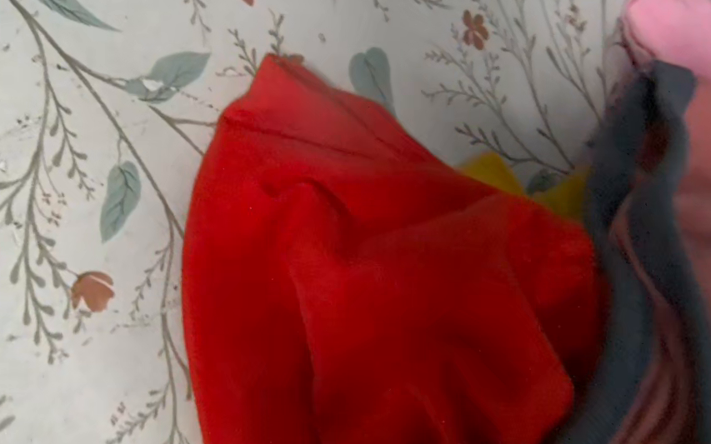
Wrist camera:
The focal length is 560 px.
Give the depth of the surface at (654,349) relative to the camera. about 17 cm
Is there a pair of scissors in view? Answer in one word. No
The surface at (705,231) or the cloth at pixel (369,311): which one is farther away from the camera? the surface at (705,231)
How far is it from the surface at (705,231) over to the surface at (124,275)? about 18 cm
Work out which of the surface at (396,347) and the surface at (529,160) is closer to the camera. the surface at (396,347)
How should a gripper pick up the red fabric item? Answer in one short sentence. Pinch a raised fold of the fabric and lift it gently.
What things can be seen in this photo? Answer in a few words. Several colorful fabric items, floral-patterned surface
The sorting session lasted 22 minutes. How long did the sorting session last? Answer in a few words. 22 minutes
